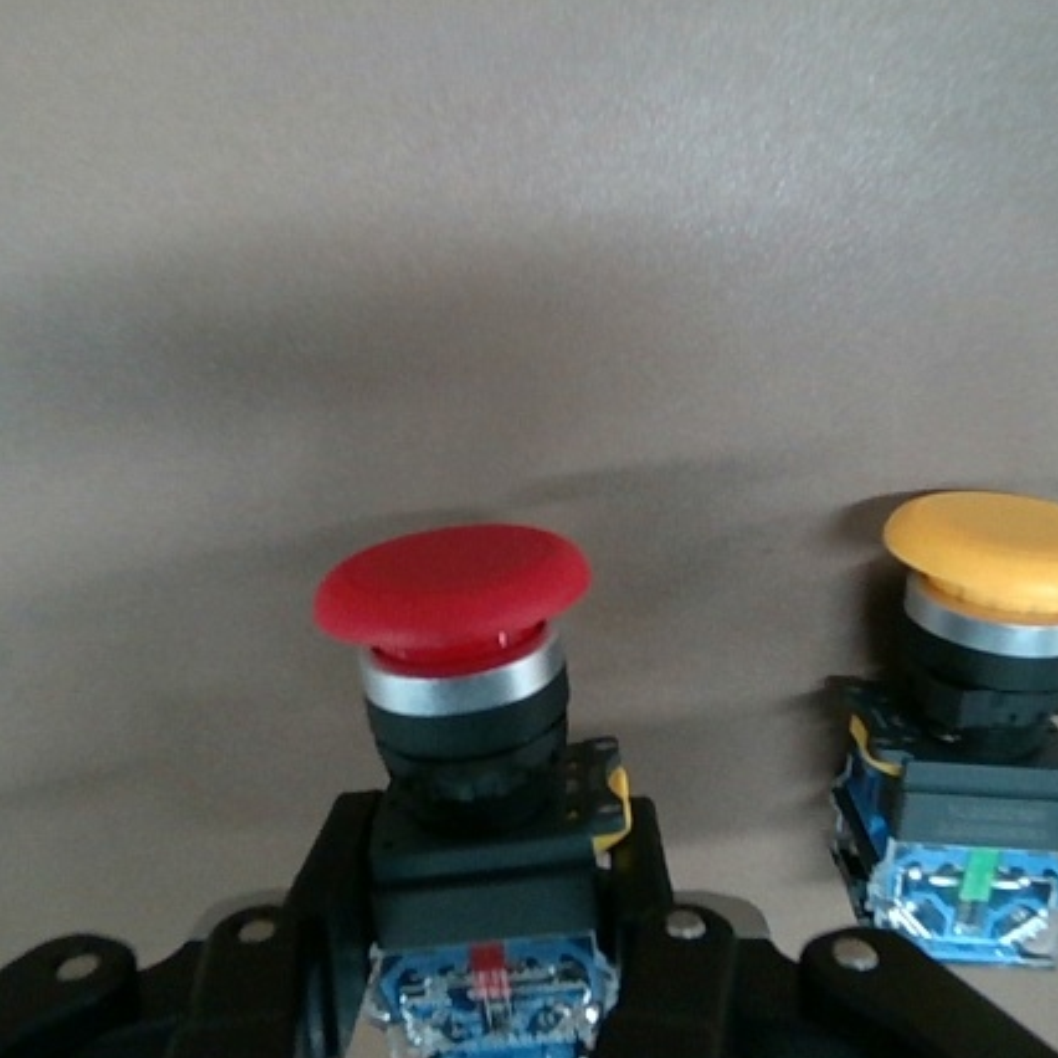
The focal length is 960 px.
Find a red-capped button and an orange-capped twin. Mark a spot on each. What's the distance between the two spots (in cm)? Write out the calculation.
Red-capped button: pixel (453, 584), depth ≈ 13.2 cm
Orange-capped twin: pixel (1009, 555), depth ≈ 14.9 cm
Offset across the image ≈ 8.5 cm
Depth offset = 14.9 - 13.2 = 1.7 cm
Distance = √(offset across the image² + depth offset²) = √(8.5² + 1.7²) = 8.7 cm
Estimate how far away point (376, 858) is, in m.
0.133
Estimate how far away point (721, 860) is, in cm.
18.9
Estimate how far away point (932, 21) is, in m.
0.152
